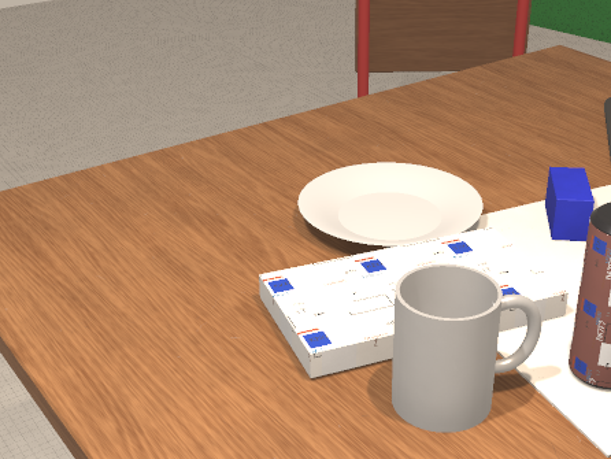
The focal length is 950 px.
The block at [569, 203] and the spot at pixel [607, 82] are 18.4 inches apart.
Measured from the camera, the plate at [389, 203] is 37.9 inches away.
In this image, the depth of the block at [569, 203] is roughly 34.5 inches.
From the camera's viewpoint, the closer of the spot at pixel [607, 82] and the spot at pixel [350, 351] is the spot at pixel [350, 351].
The camera is separated from the spot at pixel [319, 118] by 46.6 inches.
Looking at the spot at pixel [154, 441] and the spot at pixel [252, 241], the camera sits closer to the spot at pixel [154, 441].
The range from the camera to the spot at pixel [318, 443] is 25.8 inches.
